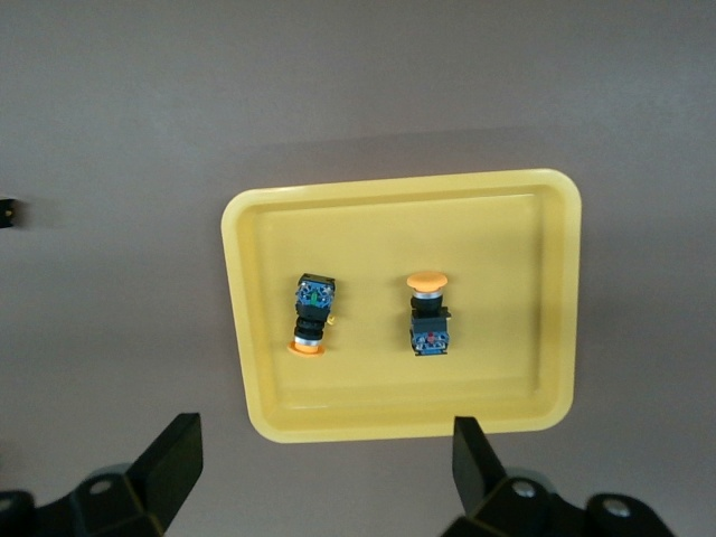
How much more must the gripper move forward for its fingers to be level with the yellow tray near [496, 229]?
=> Still 10.7 inches.
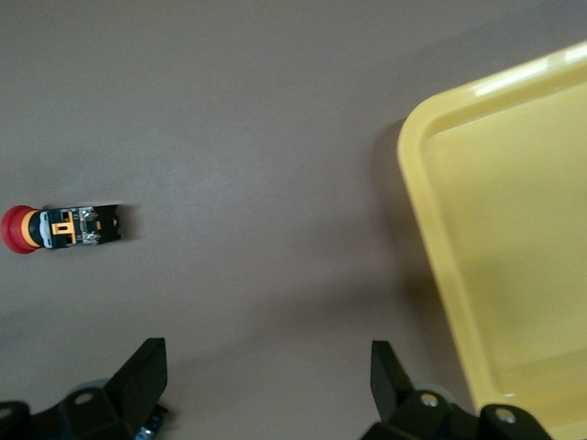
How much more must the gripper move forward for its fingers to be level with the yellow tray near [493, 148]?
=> Still 4.4 inches.
